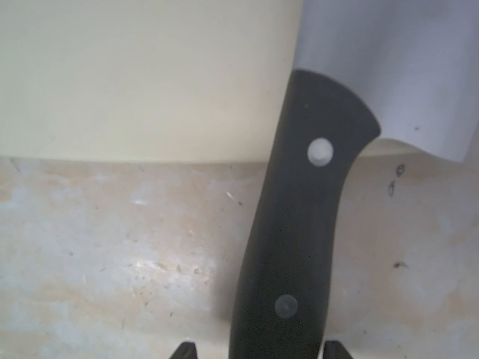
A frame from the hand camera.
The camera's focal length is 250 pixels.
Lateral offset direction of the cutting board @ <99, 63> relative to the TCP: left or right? left
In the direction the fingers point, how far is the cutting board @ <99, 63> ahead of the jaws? ~3.4cm
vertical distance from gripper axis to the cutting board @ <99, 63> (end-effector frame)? up by 8.8cm
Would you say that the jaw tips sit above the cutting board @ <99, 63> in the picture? no
